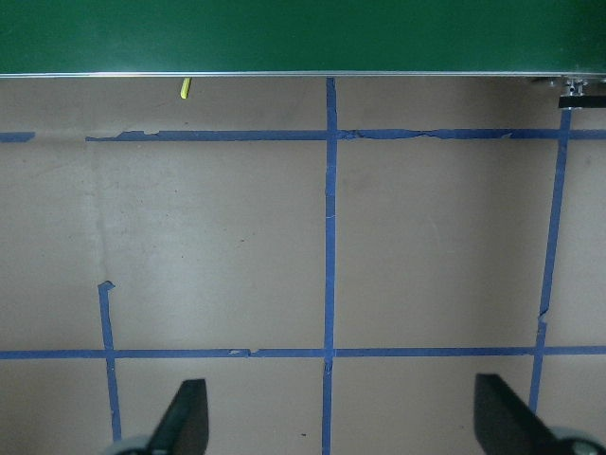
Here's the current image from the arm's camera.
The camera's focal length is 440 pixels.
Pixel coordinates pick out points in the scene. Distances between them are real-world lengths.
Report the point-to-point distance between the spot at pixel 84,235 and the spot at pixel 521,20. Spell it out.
forty-six centimetres

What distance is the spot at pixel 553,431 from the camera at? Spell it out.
fifty-one centimetres

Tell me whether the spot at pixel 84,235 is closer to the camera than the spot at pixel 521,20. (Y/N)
N

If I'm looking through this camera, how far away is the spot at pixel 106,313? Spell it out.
forty-eight centimetres

